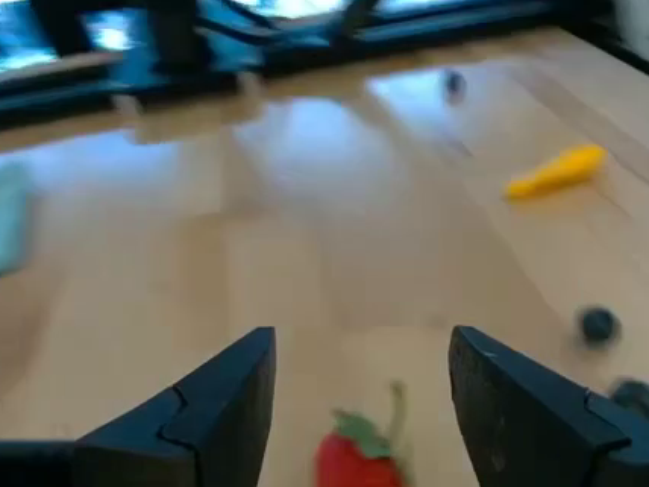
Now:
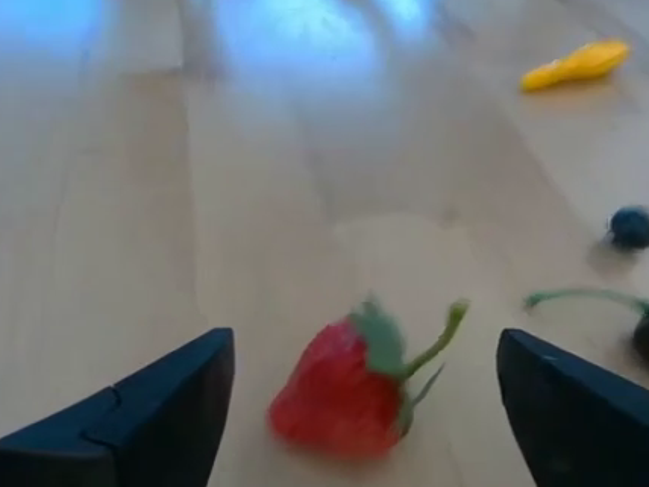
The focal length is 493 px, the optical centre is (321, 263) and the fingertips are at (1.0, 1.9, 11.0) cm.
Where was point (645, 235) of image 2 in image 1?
[605, 331]
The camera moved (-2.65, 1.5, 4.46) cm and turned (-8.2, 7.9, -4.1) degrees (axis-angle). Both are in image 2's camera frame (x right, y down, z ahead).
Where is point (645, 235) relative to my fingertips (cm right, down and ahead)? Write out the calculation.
Same point in image 1: (605, 331)
Lens distortion: small
Corrected for the turn = (605, 331) rotated by (8.2, -7.9, 4.1) degrees = (515, 274)
Parallax in x = 515 − 645 = -130 px
Pixels from centre = 515 − 321 = 194 px
Depth = (focal length × move right − pixels from centre × move ahead) ÷ parallax = (493 × (-2.65) − 194 × 4.46) ÷ (-130) = (-1306.45 − 865.24) ÷ (-130) = -2171.69 ÷ (-130) = 16.7 cm
Right of the camera ≈ 11.1 cm
Down from the camera ≈ -1.0 cm
Offset = (right, down, depth) − fingertips = (11.1, -1.0, 16.7) − (1.0, 1.9, 11.0) = (10.1, -2.9, 5.7) cm
If I closed now, would that point be between the fingertips? no
